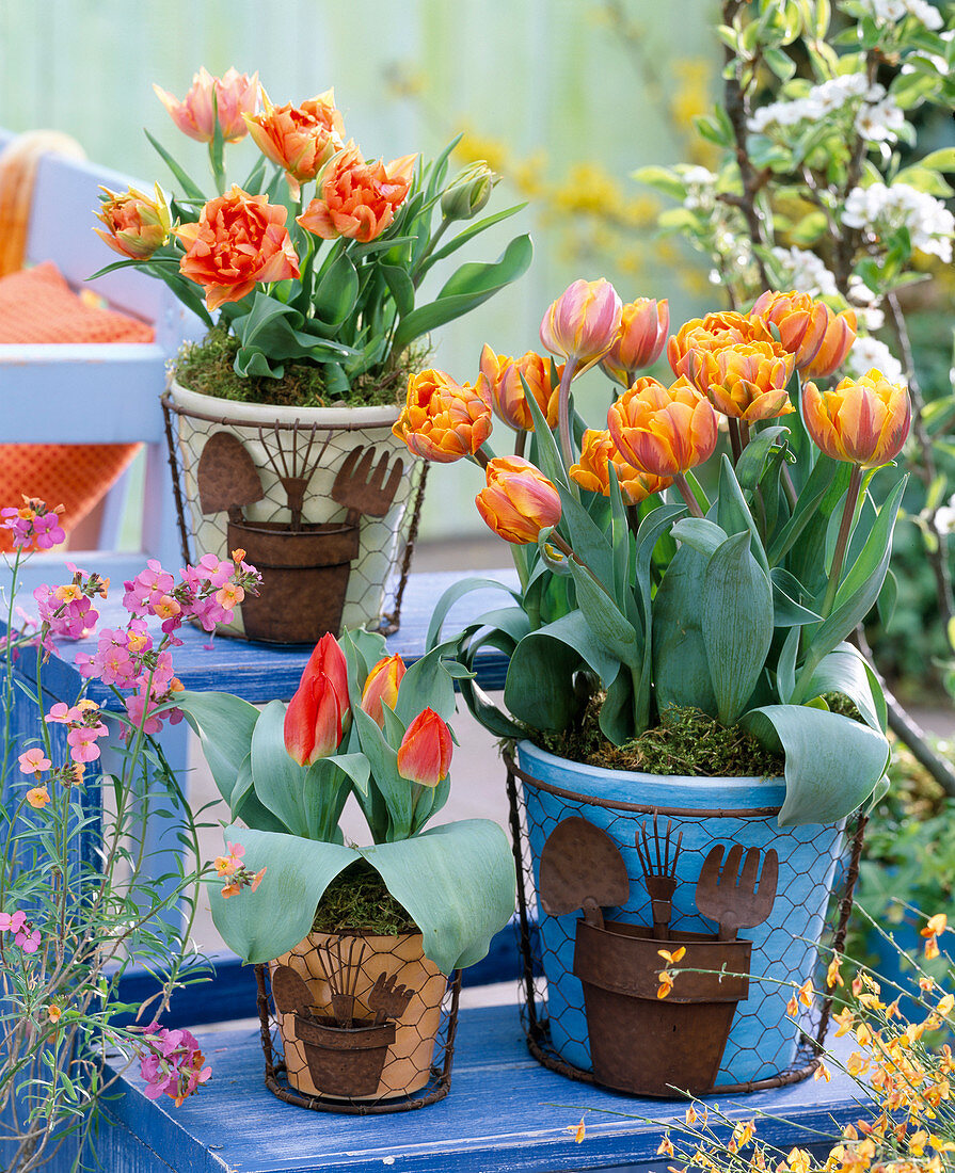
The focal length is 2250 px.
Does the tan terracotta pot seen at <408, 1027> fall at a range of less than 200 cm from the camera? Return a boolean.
true

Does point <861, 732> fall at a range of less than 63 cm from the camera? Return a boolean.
false

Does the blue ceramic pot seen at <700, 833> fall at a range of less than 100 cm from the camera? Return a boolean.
false

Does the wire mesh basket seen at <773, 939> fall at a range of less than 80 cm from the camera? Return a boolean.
false

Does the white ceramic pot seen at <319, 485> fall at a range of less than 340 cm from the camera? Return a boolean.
true

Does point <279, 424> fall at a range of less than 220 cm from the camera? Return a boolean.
true

